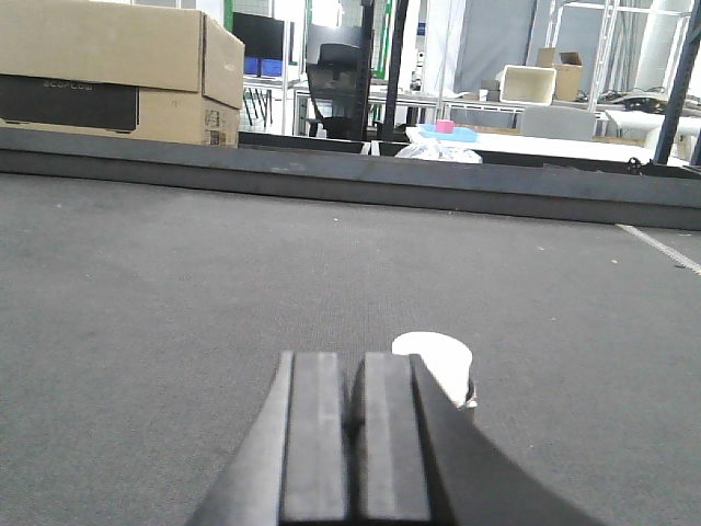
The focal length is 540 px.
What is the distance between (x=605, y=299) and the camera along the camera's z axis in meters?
0.61

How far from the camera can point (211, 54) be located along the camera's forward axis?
1.02 meters

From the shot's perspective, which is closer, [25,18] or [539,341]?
[539,341]

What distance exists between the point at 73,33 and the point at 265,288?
2.332 feet

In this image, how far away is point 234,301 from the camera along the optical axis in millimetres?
534

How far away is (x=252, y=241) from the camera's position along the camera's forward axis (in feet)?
2.32

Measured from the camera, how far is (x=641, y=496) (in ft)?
1.12

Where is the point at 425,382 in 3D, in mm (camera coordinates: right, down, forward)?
(14, 25, 100)

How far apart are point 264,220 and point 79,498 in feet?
1.79

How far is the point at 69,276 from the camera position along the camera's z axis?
56.0 centimetres

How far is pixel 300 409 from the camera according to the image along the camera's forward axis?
92 mm

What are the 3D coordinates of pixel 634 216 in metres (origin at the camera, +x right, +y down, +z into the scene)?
(0.509, -0.051, 0.975)

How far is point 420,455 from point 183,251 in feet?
1.99

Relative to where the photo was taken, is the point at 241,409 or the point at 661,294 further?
the point at 661,294

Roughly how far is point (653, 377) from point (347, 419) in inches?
17.27

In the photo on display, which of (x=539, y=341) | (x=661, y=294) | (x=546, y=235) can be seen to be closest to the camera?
(x=539, y=341)

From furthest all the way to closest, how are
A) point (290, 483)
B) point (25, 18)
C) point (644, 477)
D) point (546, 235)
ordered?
point (25, 18) → point (546, 235) → point (644, 477) → point (290, 483)

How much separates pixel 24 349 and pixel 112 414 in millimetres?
123

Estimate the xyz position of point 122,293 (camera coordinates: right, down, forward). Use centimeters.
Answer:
(-22.2, 4.7, 53.3)

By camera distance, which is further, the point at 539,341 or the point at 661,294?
the point at 661,294

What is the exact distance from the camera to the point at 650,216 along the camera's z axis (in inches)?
38.30

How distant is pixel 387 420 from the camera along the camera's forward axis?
90mm

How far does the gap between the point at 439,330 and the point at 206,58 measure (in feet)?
2.38
